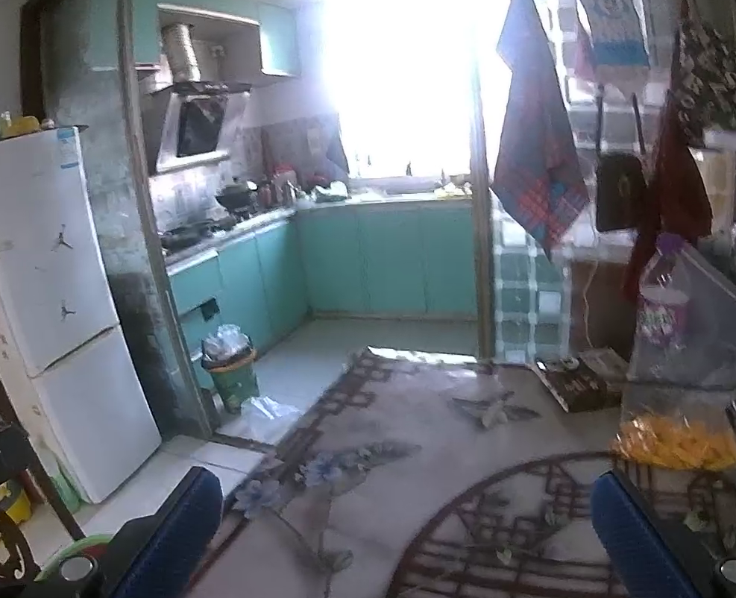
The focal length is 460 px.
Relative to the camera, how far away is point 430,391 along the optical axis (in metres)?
0.667

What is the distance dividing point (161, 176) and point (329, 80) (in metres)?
1.387

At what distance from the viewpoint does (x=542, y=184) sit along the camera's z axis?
941mm

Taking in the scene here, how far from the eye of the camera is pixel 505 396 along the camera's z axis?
620mm

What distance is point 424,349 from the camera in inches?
97.59

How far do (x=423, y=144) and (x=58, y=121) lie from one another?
87.64 inches

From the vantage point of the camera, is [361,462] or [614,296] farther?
[614,296]

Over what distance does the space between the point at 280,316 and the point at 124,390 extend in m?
1.245

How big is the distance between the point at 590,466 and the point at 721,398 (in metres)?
0.173

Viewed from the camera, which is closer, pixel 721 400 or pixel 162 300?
pixel 721 400

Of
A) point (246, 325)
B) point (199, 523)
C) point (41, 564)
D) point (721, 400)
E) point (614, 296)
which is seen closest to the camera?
point (199, 523)

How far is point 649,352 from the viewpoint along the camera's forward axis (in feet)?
1.474

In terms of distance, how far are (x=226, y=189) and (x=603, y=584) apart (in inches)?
113.36

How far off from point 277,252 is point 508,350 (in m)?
1.833

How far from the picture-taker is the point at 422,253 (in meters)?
2.716

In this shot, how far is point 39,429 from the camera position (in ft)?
4.676

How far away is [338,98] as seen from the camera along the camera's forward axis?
310.8 cm

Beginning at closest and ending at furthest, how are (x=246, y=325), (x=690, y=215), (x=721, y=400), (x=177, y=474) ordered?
1. (x=721, y=400)
2. (x=690, y=215)
3. (x=177, y=474)
4. (x=246, y=325)

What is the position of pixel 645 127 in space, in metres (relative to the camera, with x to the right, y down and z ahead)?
(0.623, -0.416, 0.863)

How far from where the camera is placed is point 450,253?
2.650 m

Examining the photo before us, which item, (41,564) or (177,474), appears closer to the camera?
(41,564)

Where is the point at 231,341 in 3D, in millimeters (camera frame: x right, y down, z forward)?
(-644, 192, 2088)

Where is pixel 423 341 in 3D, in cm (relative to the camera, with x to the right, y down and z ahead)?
(31.6, 24.2, 257.5)
